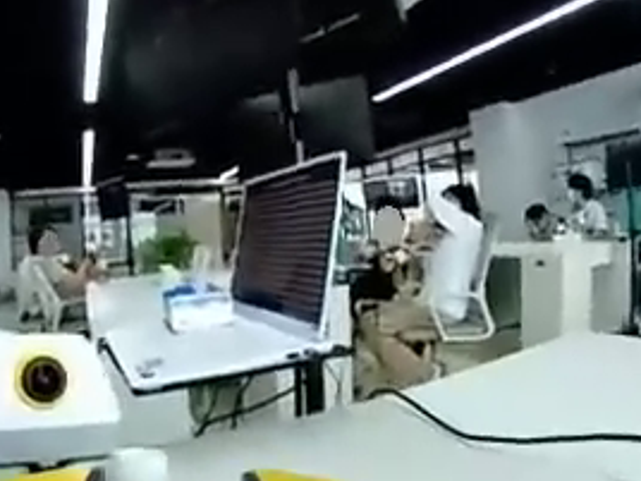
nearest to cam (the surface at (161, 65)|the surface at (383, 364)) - The surface at (161, 65)
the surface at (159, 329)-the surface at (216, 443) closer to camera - The surface at (216, 443)
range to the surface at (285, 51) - 66 cm
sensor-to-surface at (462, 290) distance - 257 cm
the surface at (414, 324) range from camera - 257 cm
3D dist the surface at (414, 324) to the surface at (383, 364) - 26 cm
